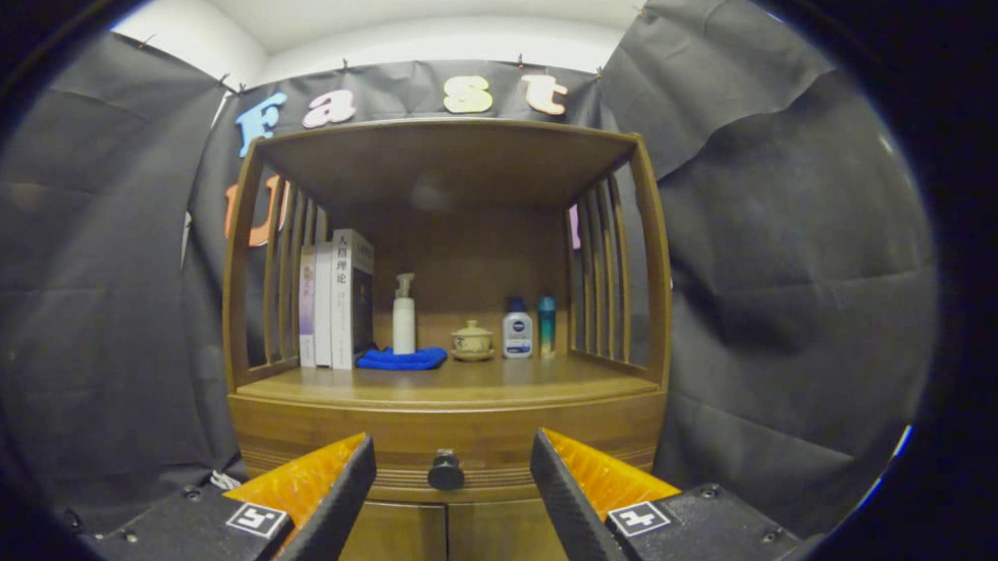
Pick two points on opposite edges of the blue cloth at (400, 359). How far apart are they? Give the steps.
Actual size ≈ 15.2 cm
Edges: (357, 360), (444, 358)
Size in pixels = √((444 - 357)² + (360 - 358)²) = 87 px
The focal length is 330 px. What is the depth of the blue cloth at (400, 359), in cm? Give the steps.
Depth = focal length · actual size / size in pixels = 330 · 15.2 / 87 = 57.7 cm
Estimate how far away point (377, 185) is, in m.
0.55
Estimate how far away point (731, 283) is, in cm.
64.2
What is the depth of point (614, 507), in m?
0.07
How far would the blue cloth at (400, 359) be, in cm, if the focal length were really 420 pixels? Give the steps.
Depth = focal length · actual size / size in pixels = 420 · 15.2 / 87 = 73.4 cm
